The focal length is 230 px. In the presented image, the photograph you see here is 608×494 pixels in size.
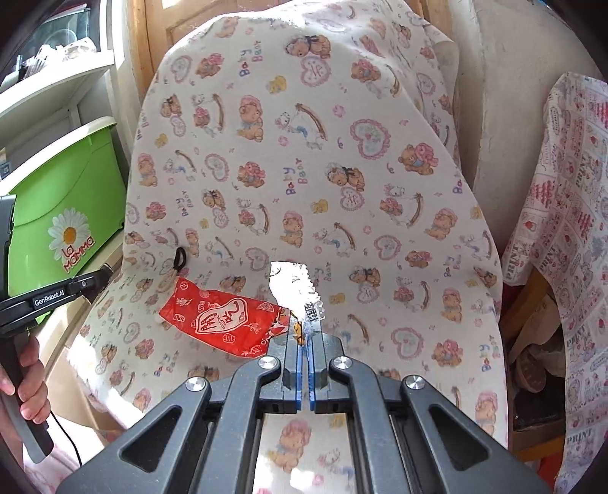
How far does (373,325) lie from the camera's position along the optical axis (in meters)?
0.220

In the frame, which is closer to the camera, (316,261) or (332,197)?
(332,197)

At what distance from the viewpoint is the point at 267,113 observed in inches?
7.19

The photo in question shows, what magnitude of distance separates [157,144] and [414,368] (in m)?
0.373

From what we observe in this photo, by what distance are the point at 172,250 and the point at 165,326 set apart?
143 millimetres

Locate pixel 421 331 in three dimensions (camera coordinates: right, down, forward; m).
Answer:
(0.117, 0.075, 0.203)

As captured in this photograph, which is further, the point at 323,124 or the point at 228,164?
the point at 228,164

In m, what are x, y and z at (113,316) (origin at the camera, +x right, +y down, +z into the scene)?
(-0.296, 0.094, 0.264)

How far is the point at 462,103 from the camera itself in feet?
0.876

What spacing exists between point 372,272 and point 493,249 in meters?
0.151

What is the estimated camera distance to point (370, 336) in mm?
211

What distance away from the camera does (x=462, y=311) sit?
0.680 feet

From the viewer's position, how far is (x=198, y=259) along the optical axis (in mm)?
334

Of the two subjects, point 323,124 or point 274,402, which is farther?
point 323,124

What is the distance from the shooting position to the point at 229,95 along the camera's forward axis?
0.574 feet

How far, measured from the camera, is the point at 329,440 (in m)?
0.140

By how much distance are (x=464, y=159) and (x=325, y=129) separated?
0.980 ft
